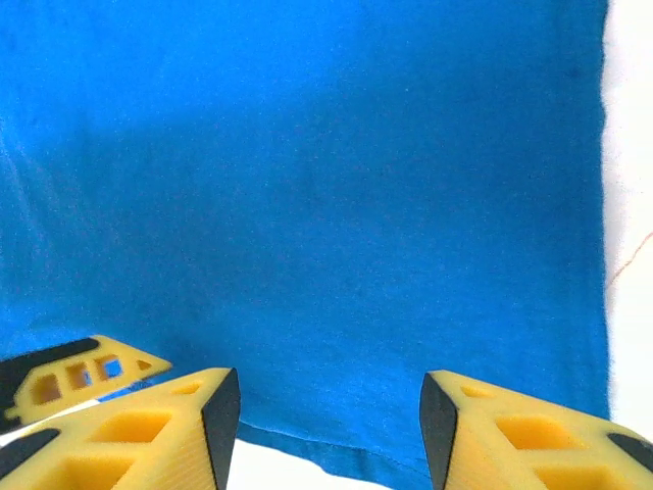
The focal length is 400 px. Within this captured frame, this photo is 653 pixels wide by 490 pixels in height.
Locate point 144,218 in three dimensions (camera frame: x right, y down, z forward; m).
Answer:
(-0.113, -0.016, 0.251)

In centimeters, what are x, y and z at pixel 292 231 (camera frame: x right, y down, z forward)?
(-1.6, -0.7, 19.5)

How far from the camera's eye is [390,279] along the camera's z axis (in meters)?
0.17

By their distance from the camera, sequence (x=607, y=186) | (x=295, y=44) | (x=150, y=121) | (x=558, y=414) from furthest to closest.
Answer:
(x=150, y=121) → (x=295, y=44) → (x=607, y=186) → (x=558, y=414)

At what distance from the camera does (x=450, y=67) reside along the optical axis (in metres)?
0.15

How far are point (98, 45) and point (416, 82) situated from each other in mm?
227

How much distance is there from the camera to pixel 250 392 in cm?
21.6

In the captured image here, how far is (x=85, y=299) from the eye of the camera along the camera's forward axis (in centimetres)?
29.3

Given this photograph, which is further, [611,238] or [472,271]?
[472,271]

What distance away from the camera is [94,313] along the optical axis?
11.39 inches

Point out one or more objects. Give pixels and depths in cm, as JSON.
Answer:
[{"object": "blue cloth", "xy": [306, 174], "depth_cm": 18.8}]

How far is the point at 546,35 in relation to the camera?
136 millimetres

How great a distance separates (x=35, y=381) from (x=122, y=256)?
0.12m

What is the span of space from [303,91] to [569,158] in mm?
114

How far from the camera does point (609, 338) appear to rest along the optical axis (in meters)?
0.13

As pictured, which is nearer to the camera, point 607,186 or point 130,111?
point 607,186

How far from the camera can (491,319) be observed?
0.15 meters

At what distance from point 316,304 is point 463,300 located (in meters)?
0.07
